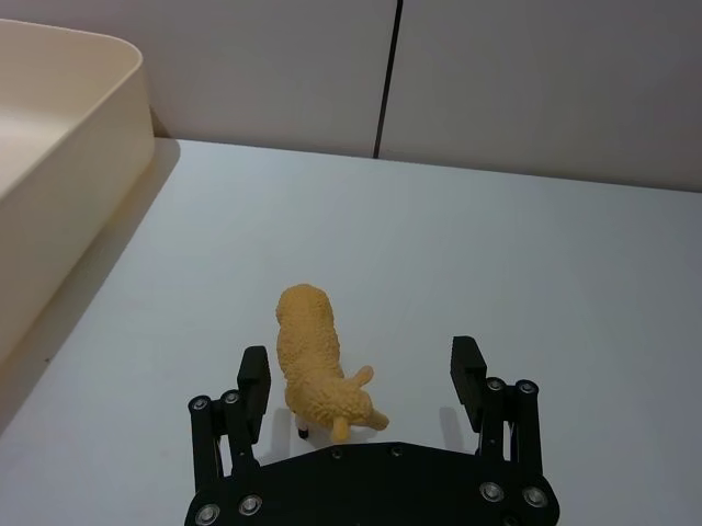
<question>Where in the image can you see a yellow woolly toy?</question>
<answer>(315, 368)</answer>
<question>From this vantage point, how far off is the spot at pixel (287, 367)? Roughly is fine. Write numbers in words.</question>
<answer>Eighteen centimetres</answer>
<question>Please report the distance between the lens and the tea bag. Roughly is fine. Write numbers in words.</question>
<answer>Not in frame</answer>
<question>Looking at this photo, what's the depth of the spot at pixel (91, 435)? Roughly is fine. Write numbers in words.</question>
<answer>Nineteen centimetres</answer>
